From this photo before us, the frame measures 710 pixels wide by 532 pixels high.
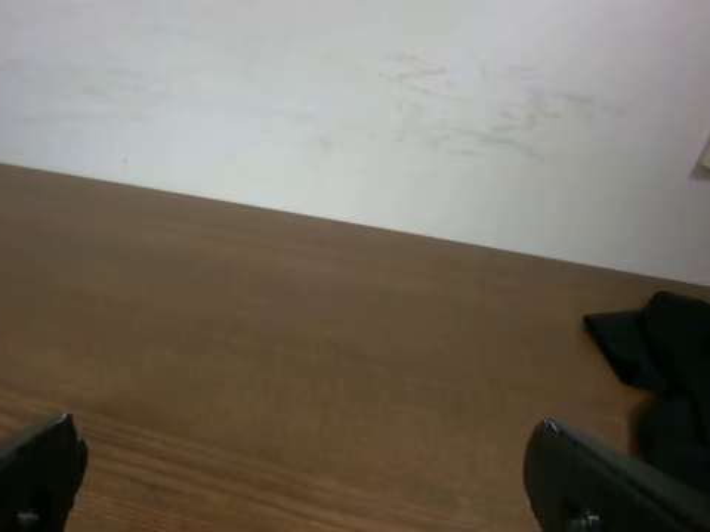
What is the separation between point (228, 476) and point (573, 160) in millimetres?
499

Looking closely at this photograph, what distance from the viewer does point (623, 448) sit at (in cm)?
36.0

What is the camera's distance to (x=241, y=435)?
30.6cm

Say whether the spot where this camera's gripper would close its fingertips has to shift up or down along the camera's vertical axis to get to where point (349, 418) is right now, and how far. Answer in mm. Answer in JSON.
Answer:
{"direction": "down", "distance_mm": 72}

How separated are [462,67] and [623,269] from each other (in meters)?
0.323

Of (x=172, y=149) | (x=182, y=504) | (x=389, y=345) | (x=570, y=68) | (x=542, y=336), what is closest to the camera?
(x=182, y=504)

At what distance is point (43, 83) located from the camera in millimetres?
569

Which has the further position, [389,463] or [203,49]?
[203,49]

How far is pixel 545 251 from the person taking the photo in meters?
0.627

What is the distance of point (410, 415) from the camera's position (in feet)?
1.145

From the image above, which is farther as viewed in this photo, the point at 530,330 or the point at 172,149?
the point at 172,149

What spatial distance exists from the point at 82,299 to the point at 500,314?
396mm

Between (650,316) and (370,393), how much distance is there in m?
0.321

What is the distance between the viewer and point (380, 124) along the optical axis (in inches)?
22.43

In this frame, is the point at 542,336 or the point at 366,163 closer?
the point at 542,336

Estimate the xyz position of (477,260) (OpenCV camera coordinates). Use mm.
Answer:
(144, -6, 595)

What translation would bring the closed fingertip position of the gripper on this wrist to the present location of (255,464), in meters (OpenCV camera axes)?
(-0.051, 0.087, 0.193)

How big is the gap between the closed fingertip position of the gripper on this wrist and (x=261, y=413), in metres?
0.246

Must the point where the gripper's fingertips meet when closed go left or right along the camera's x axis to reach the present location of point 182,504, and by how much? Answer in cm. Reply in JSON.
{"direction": "left", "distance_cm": 8.5}

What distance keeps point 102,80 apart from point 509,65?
1.571 feet

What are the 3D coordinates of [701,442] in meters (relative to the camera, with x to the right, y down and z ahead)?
(0.246, 0.126, 0.368)

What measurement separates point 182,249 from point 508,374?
1.127ft

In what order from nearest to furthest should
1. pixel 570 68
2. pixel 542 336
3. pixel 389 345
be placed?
pixel 389 345 < pixel 542 336 < pixel 570 68

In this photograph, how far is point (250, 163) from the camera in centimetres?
60.1

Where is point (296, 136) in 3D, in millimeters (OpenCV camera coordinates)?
(-72, -158, 583)

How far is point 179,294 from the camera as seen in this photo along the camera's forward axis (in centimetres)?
42.9

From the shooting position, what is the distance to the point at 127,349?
1.163 ft
